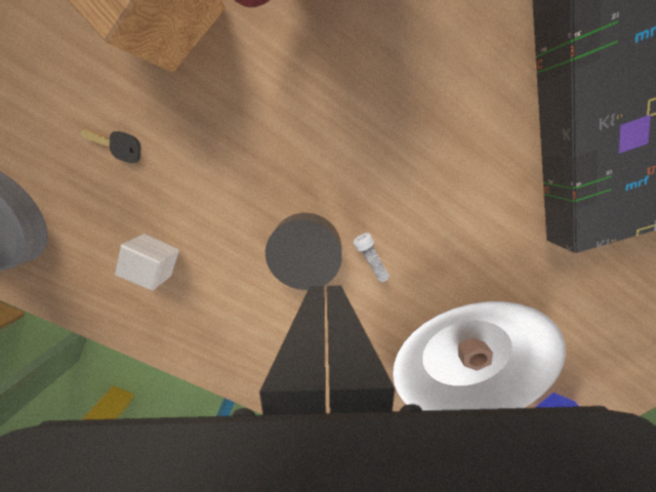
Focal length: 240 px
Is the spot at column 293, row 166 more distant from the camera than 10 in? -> No.
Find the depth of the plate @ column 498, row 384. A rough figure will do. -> 25 cm.
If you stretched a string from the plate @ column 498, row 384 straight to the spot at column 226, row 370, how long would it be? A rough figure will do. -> 29 cm.
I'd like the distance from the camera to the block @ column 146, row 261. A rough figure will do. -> 19 cm.
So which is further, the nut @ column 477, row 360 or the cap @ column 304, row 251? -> The nut.
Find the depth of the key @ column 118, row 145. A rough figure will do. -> 18 cm.
